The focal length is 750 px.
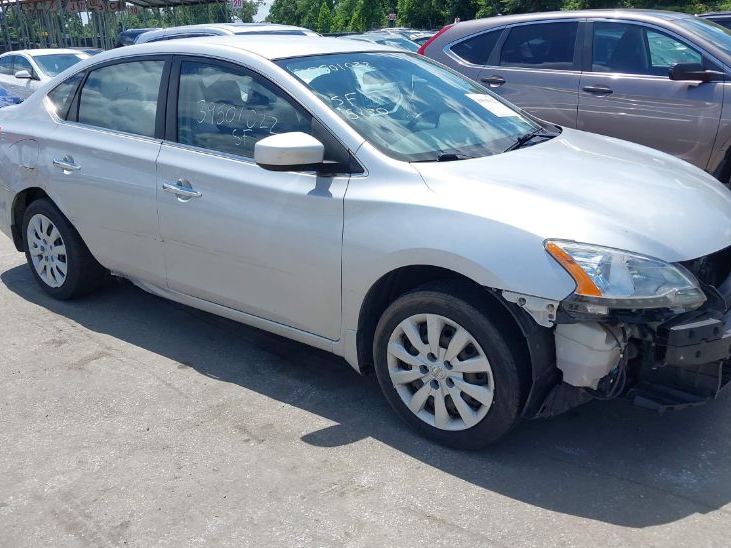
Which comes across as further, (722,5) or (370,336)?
(722,5)

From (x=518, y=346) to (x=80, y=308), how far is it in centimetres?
327

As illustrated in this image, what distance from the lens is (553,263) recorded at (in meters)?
2.83

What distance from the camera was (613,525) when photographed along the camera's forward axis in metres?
2.75

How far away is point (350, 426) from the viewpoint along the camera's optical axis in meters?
3.51

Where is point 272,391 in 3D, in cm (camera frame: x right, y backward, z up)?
(-48, -387, -60)

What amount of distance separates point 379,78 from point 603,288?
181 cm

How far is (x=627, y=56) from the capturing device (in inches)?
261

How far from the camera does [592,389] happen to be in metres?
2.95

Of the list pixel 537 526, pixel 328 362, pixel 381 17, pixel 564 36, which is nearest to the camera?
pixel 537 526

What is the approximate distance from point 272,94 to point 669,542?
103 inches

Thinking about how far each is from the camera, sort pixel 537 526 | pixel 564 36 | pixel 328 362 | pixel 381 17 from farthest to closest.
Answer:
pixel 381 17, pixel 564 36, pixel 328 362, pixel 537 526

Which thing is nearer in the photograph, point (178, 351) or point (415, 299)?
point (415, 299)

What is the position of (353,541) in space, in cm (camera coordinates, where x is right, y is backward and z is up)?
(-4, -274, -97)

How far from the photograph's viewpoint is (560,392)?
9.88ft

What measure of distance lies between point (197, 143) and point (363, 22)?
65388 millimetres

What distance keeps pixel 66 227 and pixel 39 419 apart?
1557mm

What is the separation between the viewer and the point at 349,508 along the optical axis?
2923 millimetres

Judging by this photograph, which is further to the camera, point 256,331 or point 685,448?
point 256,331

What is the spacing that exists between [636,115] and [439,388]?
14.0 feet

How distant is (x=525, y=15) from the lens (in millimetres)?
7370

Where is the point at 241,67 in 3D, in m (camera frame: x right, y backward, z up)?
(-0.64, -3.87, 1.06)

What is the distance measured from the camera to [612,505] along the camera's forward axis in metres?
2.87
